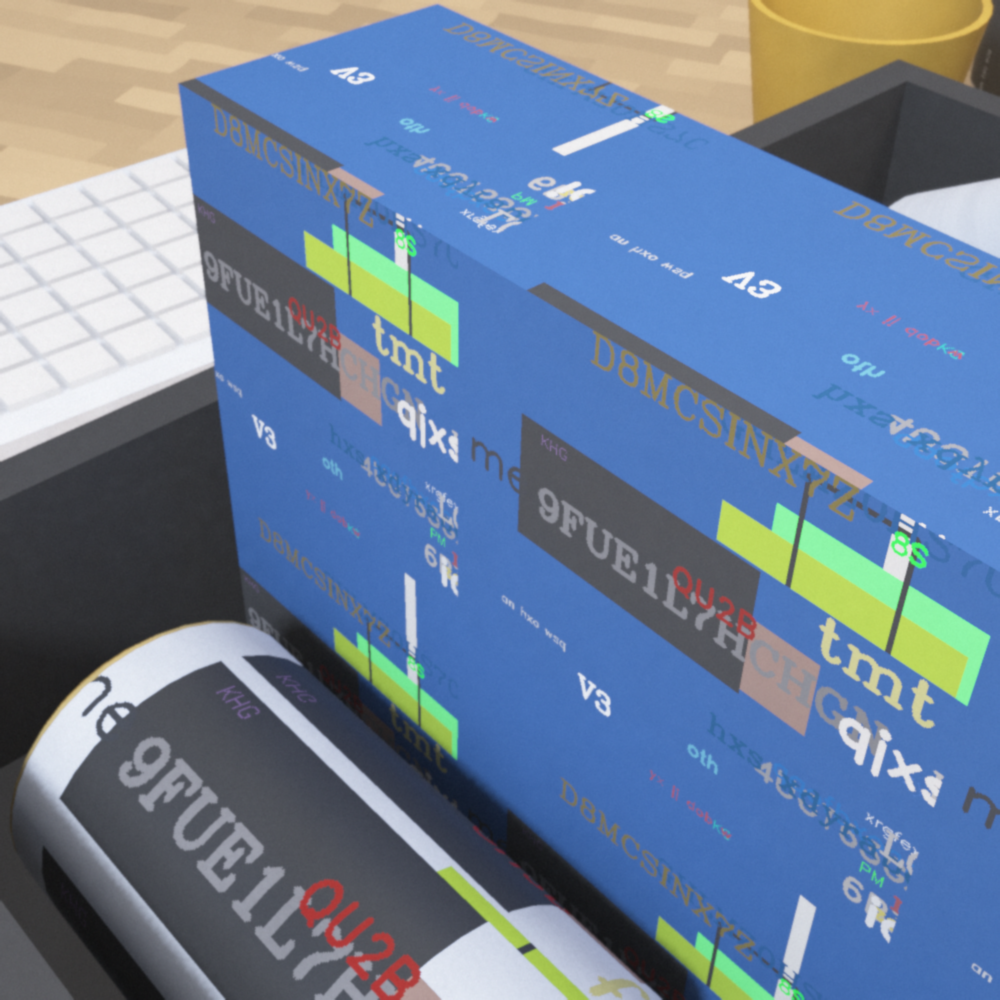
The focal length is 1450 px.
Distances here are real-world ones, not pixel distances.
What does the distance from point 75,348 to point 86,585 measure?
5.48 inches

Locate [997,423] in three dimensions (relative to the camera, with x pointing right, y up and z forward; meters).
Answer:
(0.062, 0.010, 0.181)

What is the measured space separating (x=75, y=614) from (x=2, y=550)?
0.029 meters

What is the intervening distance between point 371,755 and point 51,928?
0.092 meters

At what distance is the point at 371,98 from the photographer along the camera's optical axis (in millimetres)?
251

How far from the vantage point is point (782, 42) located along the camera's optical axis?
19.17 inches

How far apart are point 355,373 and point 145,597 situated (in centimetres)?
11.7

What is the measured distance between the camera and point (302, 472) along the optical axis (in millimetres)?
283

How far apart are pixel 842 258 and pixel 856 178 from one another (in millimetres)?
271

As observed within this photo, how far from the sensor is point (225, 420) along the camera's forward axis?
0.300 meters

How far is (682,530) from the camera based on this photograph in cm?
20.0

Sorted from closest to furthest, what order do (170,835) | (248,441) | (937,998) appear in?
(937,998) < (170,835) < (248,441)

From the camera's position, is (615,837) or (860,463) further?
(615,837)

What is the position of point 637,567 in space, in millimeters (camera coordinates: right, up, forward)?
(20, -10, 211)

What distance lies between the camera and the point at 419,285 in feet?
0.734

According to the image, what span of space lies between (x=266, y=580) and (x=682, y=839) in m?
0.123

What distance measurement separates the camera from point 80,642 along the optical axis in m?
0.334

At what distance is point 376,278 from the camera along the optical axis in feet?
0.762

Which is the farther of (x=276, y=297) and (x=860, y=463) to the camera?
(x=276, y=297)

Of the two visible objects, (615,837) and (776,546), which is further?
(615,837)

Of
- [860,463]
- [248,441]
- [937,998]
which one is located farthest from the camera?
[248,441]

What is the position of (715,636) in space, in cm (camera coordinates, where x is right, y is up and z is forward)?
(3.0, -1.9, 20.4)

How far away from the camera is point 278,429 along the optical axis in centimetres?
28.3
